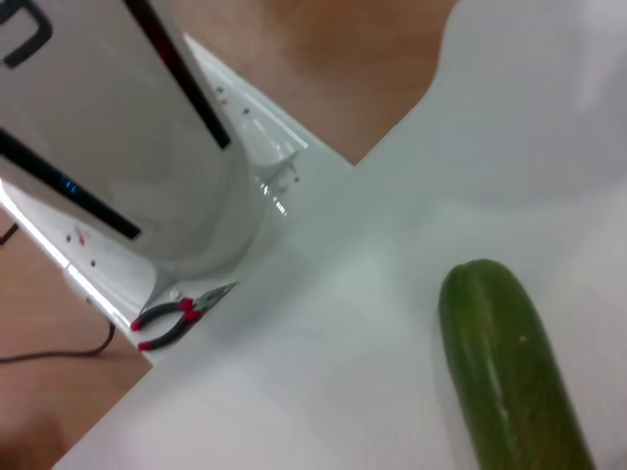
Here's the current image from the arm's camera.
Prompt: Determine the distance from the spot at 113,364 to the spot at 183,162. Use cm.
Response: 57.1cm

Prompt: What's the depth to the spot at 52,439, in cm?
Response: 106.0cm

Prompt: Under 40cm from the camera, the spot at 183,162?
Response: no

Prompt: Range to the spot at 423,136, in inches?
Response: 12.3in

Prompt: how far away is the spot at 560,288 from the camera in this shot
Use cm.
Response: 28.6cm

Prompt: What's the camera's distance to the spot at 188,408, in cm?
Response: 28.4cm

